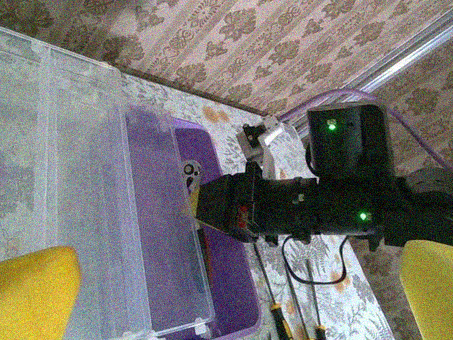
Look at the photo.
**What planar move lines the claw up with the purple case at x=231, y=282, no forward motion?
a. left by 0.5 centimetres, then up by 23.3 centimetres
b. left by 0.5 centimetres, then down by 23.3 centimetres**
b

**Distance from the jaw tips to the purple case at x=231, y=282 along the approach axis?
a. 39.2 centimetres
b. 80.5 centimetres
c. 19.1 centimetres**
c

